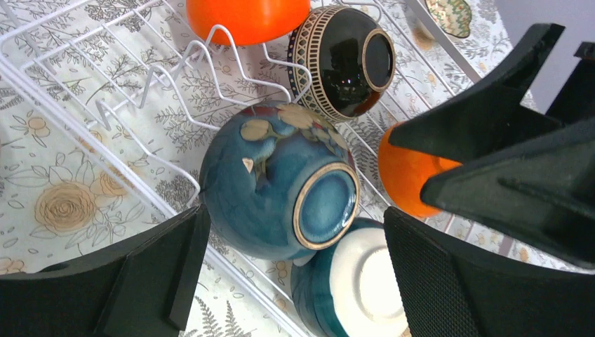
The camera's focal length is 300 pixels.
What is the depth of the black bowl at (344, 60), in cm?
26.5
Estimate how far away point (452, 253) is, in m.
0.08
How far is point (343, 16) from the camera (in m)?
0.25
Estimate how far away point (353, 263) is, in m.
0.24
